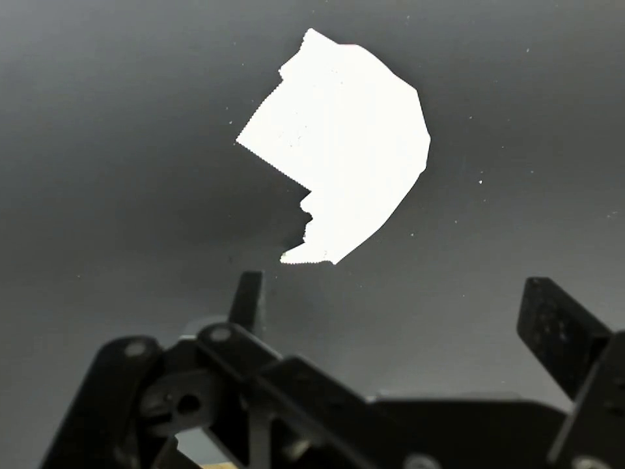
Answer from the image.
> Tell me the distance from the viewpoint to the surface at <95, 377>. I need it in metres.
0.098
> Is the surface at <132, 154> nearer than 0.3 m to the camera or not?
Nope
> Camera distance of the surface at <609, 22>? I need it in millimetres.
409
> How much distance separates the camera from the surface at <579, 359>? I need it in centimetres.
13.0
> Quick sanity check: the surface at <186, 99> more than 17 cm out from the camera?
Yep
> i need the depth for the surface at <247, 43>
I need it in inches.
15.9
